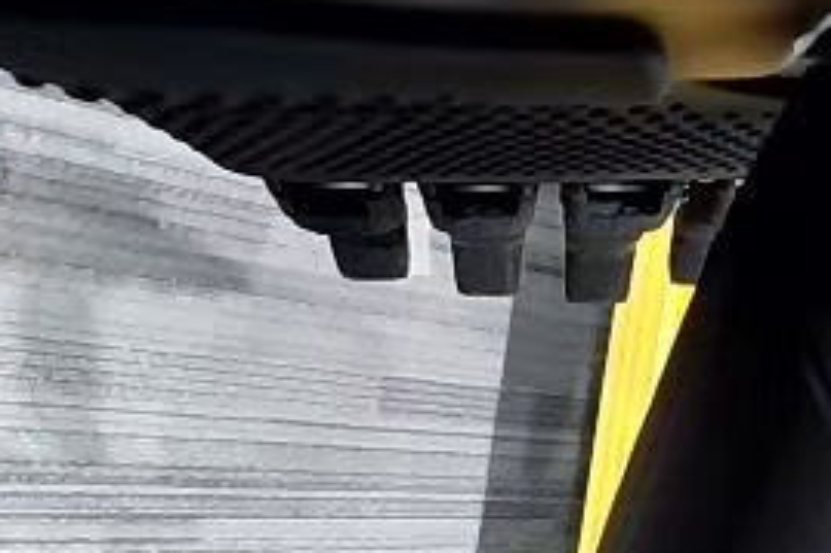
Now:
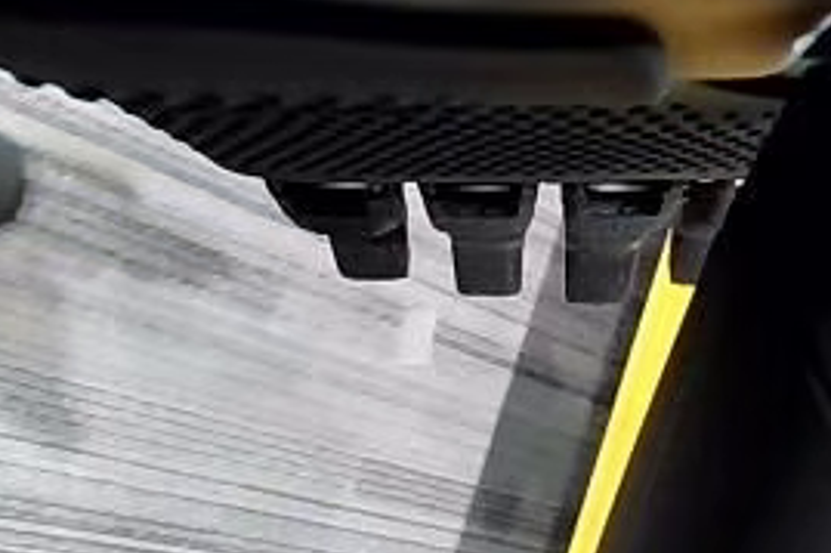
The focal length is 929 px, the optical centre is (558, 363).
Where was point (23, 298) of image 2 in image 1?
[19, 268]
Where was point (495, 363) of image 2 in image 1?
hidden
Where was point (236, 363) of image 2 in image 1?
[241, 300]
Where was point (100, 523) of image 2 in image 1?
[141, 475]
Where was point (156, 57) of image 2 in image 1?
on the gripper
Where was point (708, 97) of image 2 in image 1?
on the gripper
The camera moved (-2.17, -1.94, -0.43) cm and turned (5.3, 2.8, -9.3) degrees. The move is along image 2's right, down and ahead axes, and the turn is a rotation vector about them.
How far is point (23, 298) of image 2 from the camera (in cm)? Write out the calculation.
Match in image 1: (19, 268)
Lens distortion: small
Without the rotation = (19, 268) rotated by (-5.3, -2.8, 9.3) degrees = (-22, 261)
Parallax in x = -22 − 23 = -45 px
Pixels from centre = -22 − 558 = -580 px
Depth = (focal length × move right − pixels from centre × move ahead) / parallax = (929 × (-2.17) − (-580) × (-0.43)) / (-45) = (-2015.93 − 249.4) / (-45) = -2265.33 / (-45) = 50.3 cm
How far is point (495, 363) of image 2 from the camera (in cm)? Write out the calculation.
Match in image 1: hidden, so can't triangulate
Estimated depth ≈ 68.1 cm
